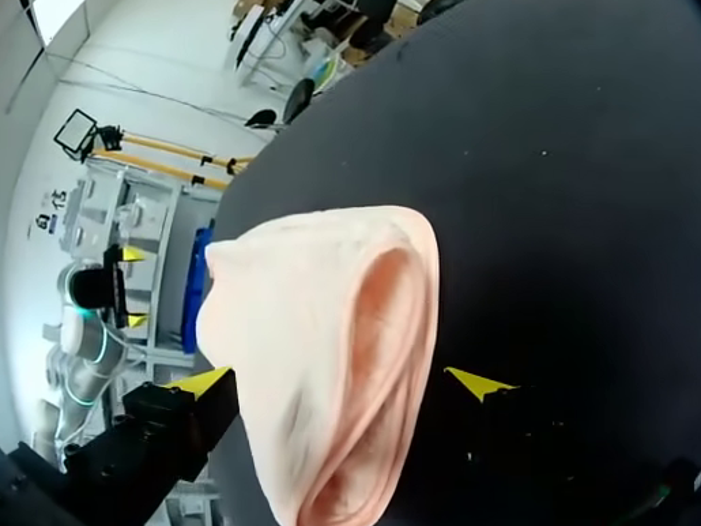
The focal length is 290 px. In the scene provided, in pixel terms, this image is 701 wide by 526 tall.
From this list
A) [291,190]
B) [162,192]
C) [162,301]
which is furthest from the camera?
[162,301]

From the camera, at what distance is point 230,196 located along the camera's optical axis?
2.112 ft

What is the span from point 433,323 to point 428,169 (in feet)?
0.268

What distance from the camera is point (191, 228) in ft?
6.707

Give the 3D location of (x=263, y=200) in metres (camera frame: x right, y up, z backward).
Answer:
(-0.123, 0.089, -0.390)

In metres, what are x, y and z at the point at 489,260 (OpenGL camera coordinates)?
(0.057, 0.001, -0.108)

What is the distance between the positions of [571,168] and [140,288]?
2.208 meters

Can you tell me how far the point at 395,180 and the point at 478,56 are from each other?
97mm

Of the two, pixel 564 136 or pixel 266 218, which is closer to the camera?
pixel 564 136

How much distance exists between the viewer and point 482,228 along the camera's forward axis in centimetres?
11.3

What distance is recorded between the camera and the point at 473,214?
118mm

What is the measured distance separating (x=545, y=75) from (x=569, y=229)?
0.254ft

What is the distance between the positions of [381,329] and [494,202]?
0.072m

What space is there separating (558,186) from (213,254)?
37.4cm

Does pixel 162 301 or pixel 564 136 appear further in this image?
pixel 162 301

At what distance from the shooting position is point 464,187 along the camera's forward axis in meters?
0.124

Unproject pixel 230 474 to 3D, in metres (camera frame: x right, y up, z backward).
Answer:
(-0.199, -0.353, -0.352)

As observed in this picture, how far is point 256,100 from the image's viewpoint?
214.6cm

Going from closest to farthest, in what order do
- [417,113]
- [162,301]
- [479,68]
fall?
1. [479,68]
2. [417,113]
3. [162,301]

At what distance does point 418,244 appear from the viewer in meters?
0.138

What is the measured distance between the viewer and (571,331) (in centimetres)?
7.5

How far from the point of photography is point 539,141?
0.307ft
